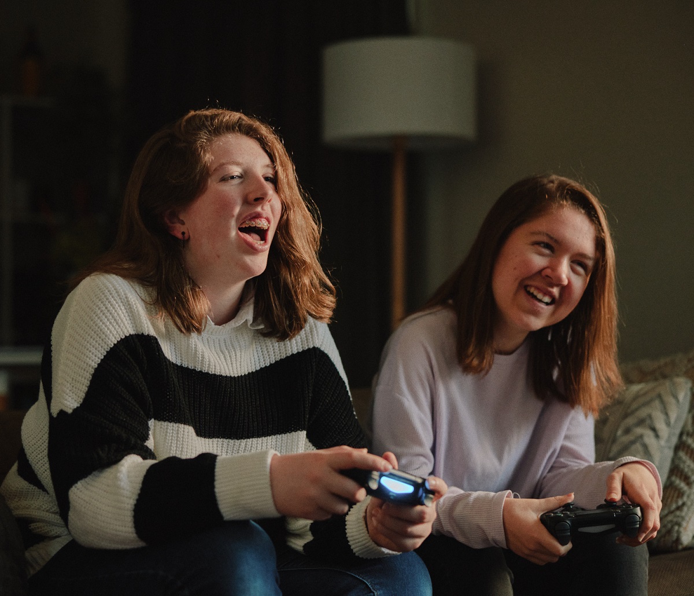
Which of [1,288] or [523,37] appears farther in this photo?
[1,288]

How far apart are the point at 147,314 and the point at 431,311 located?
566 mm

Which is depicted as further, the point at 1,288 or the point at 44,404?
the point at 1,288

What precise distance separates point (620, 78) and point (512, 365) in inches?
48.1

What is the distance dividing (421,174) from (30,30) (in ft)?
8.53

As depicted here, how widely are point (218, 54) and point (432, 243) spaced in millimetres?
1229

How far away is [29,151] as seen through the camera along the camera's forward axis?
488cm

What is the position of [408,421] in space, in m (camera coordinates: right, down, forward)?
(0.10, 0.21, 1.43)

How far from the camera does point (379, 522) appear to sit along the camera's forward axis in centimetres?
118

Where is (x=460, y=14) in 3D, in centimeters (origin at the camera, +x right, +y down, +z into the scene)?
(41, -103, 302)

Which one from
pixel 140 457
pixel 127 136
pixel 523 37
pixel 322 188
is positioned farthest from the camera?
pixel 127 136

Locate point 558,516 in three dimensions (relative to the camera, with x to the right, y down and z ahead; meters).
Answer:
(0.31, 0.32, 1.21)

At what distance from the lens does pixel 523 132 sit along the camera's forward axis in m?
2.76

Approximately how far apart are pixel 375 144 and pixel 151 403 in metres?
1.97

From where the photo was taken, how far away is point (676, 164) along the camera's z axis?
223 centimetres

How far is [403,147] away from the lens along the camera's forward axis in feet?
9.38

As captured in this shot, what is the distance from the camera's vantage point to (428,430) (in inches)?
57.2

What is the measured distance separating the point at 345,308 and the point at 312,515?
236 centimetres

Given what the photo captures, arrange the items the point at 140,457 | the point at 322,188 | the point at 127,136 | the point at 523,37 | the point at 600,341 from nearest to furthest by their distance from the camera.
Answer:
1. the point at 140,457
2. the point at 600,341
3. the point at 523,37
4. the point at 322,188
5. the point at 127,136

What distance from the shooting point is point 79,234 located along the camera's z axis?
14.5ft

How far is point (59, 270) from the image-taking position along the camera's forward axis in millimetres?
4711

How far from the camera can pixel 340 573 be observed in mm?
1214

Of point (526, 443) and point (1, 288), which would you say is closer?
point (526, 443)
